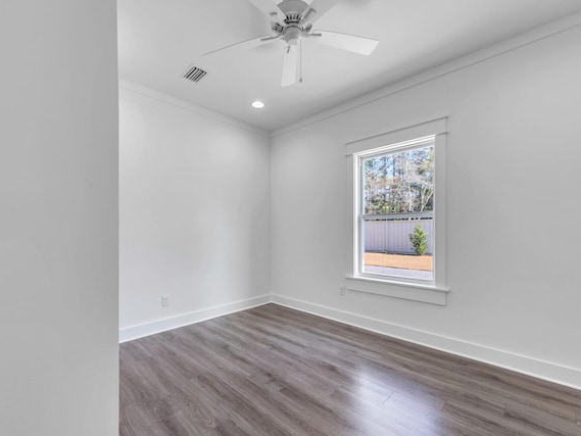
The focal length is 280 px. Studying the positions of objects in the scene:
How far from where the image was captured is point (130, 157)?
298 cm

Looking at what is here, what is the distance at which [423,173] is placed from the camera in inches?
115

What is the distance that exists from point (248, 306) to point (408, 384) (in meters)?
2.50

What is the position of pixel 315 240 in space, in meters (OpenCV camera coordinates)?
(0.34, 0.31, 3.83)

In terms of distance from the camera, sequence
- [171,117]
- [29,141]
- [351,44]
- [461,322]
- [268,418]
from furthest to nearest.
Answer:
[171,117]
[461,322]
[351,44]
[268,418]
[29,141]

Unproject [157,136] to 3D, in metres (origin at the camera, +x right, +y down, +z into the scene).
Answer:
(-1.55, -0.95, 3.20)

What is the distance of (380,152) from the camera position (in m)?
3.26

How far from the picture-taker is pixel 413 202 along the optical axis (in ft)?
9.82

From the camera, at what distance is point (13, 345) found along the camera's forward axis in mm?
625

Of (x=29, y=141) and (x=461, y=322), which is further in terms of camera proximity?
(x=461, y=322)

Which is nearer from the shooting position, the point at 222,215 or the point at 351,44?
the point at 351,44

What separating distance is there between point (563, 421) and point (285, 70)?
10.2ft

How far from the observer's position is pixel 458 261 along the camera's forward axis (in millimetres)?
2601

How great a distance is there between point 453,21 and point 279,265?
3.47 meters

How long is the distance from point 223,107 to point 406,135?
231cm

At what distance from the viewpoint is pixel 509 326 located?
7.62ft

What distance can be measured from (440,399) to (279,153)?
11.7 ft

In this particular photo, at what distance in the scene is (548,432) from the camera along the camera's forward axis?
1.61 m

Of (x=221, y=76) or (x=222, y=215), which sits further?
(x=222, y=215)

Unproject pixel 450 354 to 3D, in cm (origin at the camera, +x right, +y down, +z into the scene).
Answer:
(148, 127, 256)

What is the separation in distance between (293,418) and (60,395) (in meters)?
1.43

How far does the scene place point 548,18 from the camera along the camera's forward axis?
213 centimetres

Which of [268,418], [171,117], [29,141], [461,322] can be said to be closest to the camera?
[29,141]
